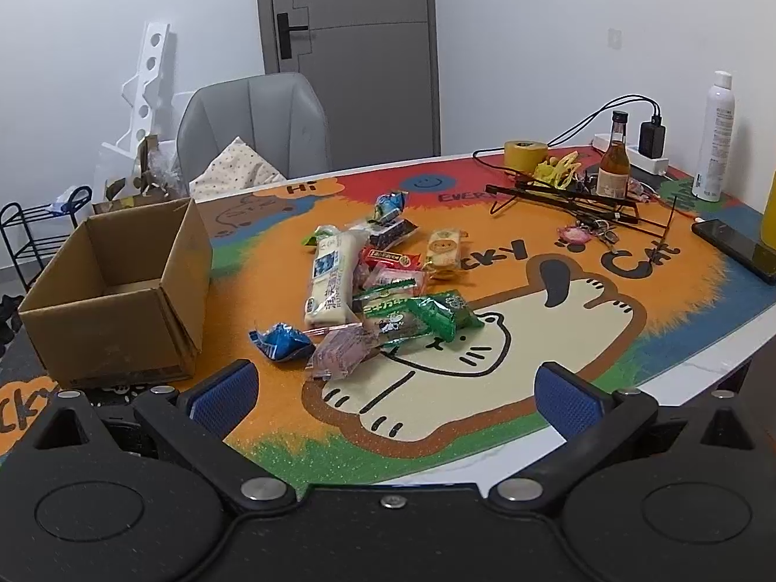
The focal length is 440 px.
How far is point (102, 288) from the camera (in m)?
0.483
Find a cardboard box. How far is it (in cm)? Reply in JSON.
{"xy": [115, 309], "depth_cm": 30.3}
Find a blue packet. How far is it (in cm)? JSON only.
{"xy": [281, 343], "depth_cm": 36.1}
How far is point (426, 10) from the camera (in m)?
2.028
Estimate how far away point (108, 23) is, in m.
1.600
